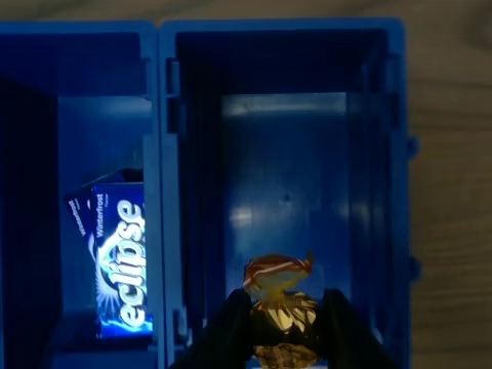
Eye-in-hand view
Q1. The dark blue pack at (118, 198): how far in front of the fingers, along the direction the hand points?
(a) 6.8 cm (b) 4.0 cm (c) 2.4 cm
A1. (a)

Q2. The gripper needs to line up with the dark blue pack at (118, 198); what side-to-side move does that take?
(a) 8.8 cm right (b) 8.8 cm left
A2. (b)

